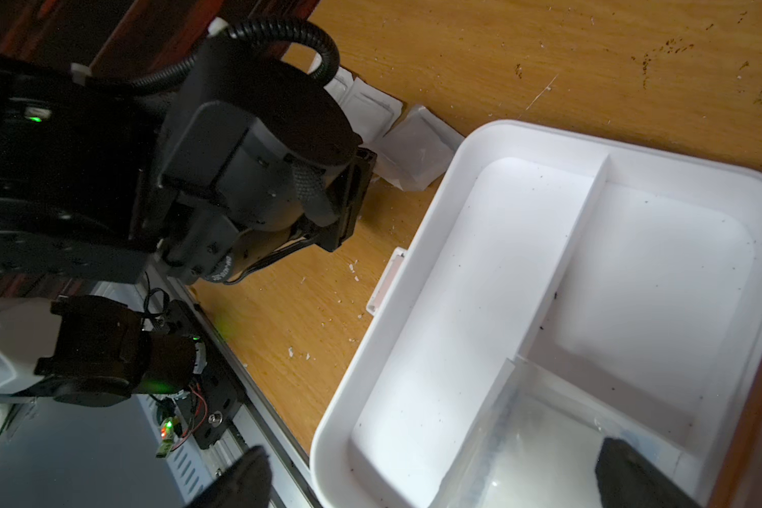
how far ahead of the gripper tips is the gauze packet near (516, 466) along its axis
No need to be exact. 43 mm
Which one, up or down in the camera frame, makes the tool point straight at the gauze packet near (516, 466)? Down
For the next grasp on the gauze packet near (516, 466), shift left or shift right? Right
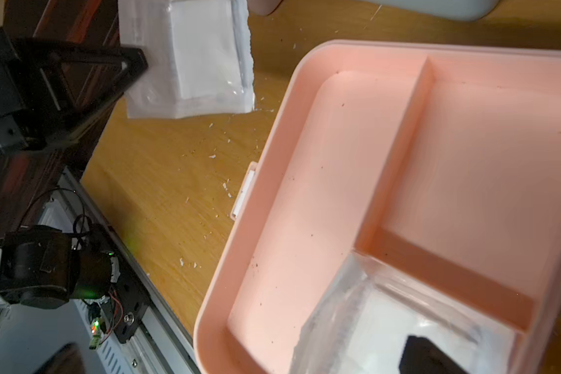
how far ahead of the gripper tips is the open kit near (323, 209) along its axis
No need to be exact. 121 mm
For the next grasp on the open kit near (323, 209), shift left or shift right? Right
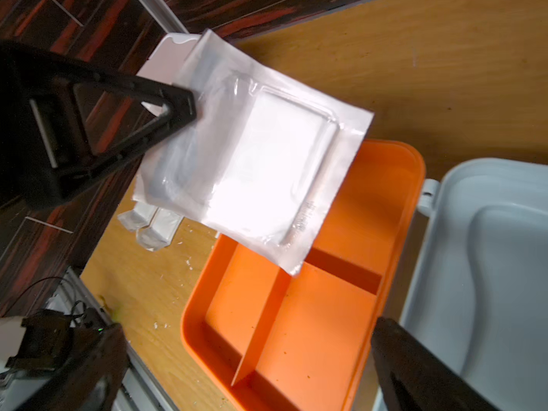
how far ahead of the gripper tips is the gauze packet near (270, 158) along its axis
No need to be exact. 73 mm
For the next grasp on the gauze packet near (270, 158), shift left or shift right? Right
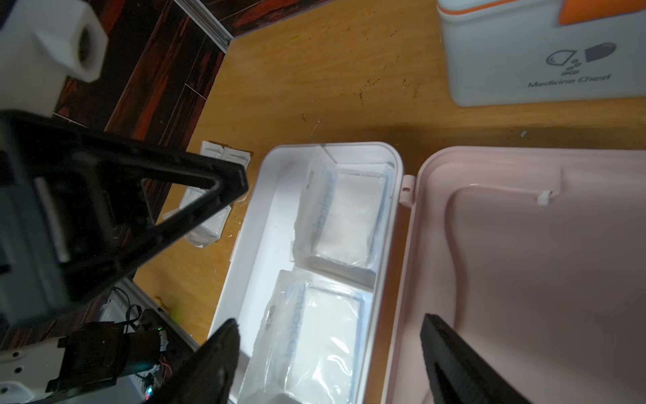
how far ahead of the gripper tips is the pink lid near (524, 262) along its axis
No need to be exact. 54 mm
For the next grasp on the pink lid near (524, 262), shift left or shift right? Right
